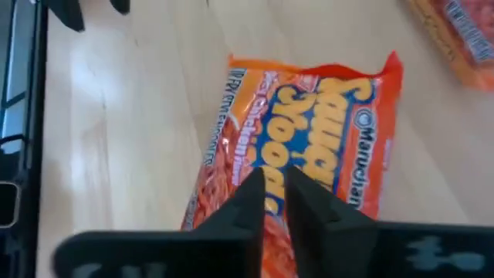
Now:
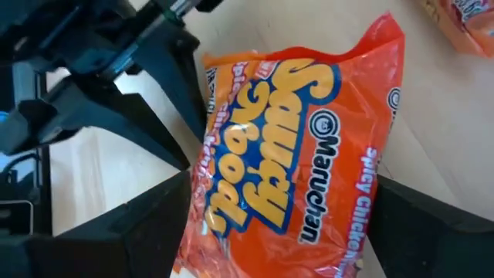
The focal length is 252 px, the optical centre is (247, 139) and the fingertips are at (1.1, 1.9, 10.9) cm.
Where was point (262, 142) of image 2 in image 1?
[310, 131]
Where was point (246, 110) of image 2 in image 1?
[290, 105]
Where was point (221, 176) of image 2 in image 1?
[263, 162]
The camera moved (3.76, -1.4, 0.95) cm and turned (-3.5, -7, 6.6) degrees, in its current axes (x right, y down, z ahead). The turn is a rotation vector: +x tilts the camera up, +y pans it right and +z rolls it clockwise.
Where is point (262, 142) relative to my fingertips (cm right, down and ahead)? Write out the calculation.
Match in image 1: (310, 131)
Lens distortion: small
Corrected for the turn = (310, 131) rotated by (3.5, 7, -6.6) degrees = (342, 106)
Disparity in x = 342 - 262 = 80 px
Pixels from centre = 342 - 247 = 95 px
Depth = (focal length · move right - pixels from centre · move ahead) / disparity = (252 · 3.76 - 95 · 0.95) / 80 = (947.52 - 90.25) / 80 = 857.27 / 80 = 10.7 cm
Right of the camera = (x - centre x) · depth / focal length = (262 - 247) · 10.7 / 252 = 0.6 cm
Down from the camera = (y - centre y) · depth / focal length = (142 - 139) · 10.7 / 252 = 0.1 cm
From the fingertips = (right, down, depth) - fingertips = (0.6, 0.1, 10.7) - (1.1, 1.9, 10.9) = (-0.5, -1.8, -0.2) cm
Is that point where the fingertips would close? maybe
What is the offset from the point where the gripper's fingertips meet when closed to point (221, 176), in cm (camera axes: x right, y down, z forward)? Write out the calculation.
Match in image 1: (263, 162)
Lens distortion: small
Corrected for the turn = (263, 162) rotated by (3.5, 7, -6.6) degrees = (296, 143)
Disparity in x = 296 - 221 = 75 px
Pixels from centre = 296 - 247 = 49 px
Depth = (focal length · move right - pixels from centre · move ahead) / disparity = (252 · 3.76 - 49 · 0.95) / 75 = (947.52 - 46.55) / 75 = 900.97 / 75 = 12.0 cm
Right of the camera = (x - centre x) · depth / focal length = (221 - 247) · 12.0 / 252 = -1.2 cm
Down from the camera = (y - centre y) · depth / focal length = (176 - 139) · 12.0 / 252 = 1.8 cm
From the fingertips = (right, down, depth) - fingertips = (-1.2, 1.8, 12.0) - (1.1, 1.9, 10.9) = (-2.3, -0.1, 1.1) cm
Is that point where the fingertips would close? maybe
